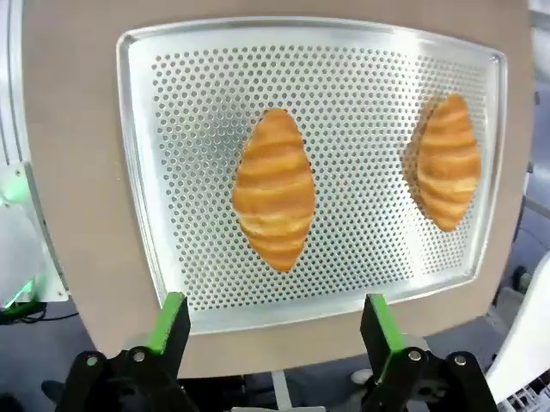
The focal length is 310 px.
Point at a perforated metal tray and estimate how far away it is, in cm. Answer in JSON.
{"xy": [356, 81], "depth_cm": 26.1}
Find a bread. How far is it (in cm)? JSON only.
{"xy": [273, 190], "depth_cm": 23.9}
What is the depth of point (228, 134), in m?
0.262
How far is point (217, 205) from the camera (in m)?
0.283
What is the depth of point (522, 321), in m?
0.482
